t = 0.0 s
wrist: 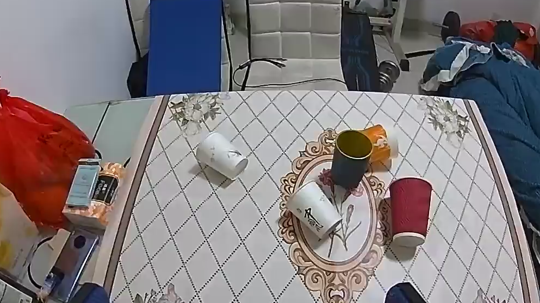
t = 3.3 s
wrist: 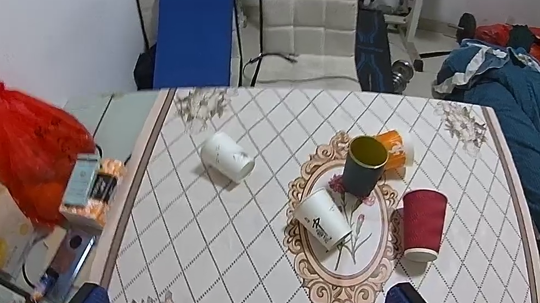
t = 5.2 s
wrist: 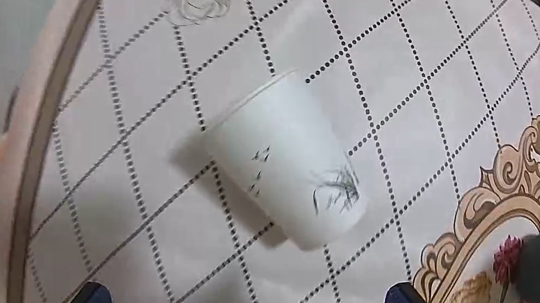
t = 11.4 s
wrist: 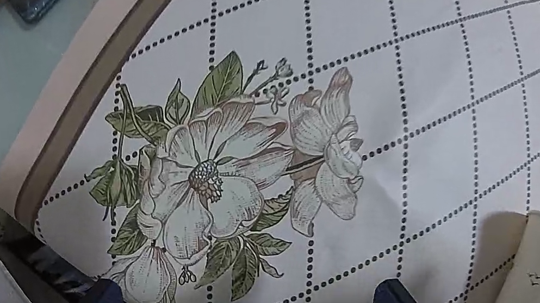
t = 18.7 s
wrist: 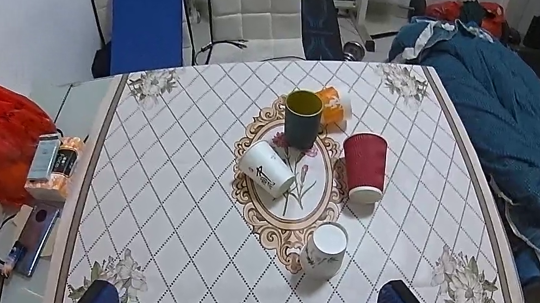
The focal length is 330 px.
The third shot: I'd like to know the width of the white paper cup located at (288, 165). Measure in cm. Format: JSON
{"estimate_cm": 5.5}
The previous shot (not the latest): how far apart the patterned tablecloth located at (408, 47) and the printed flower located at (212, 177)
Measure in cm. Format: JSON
{"estimate_cm": 14.6}
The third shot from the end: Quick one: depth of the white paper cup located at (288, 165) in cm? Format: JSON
{"estimate_cm": 15.7}
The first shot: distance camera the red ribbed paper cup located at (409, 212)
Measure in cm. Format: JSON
{"estimate_cm": 53.4}
